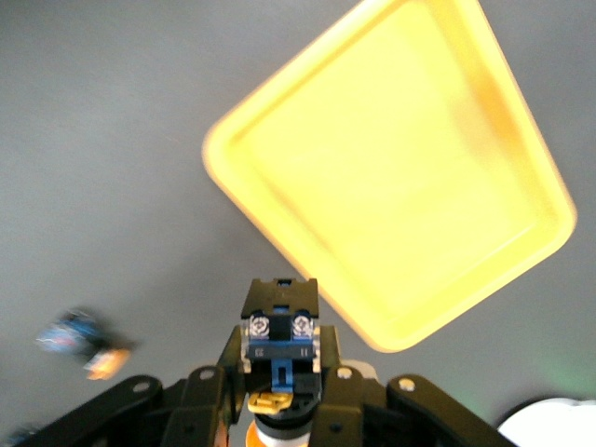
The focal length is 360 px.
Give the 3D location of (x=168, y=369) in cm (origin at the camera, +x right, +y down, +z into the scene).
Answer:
(-16.5, 18.0, 44.7)

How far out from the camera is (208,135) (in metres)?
0.342

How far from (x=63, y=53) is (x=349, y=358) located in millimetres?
448

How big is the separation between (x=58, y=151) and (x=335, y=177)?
26.6 centimetres

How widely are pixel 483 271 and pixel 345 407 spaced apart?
386 millimetres

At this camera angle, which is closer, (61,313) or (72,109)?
(72,109)

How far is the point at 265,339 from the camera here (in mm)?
131

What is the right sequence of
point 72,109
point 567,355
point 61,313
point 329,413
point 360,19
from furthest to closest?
point 567,355, point 61,313, point 72,109, point 360,19, point 329,413

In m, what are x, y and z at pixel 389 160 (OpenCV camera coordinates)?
(0.091, -0.066, 0.368)

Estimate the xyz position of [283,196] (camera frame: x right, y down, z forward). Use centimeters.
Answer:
(-1.7, -2.9, 37.1)

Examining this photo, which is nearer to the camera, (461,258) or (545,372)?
(461,258)

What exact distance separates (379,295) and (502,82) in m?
0.257

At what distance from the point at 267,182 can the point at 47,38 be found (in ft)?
0.724

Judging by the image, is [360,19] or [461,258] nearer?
[360,19]

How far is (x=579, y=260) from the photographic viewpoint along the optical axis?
0.448m

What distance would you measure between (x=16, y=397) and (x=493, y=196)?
2.014 feet

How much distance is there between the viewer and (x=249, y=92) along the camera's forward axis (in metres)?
0.330

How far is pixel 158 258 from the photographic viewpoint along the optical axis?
0.387 metres

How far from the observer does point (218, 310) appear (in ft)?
1.380

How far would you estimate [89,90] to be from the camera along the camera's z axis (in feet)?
1.037

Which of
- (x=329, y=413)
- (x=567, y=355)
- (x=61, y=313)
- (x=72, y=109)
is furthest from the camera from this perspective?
(x=567, y=355)

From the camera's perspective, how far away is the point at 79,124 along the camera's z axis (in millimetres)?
326

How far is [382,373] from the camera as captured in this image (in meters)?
0.488
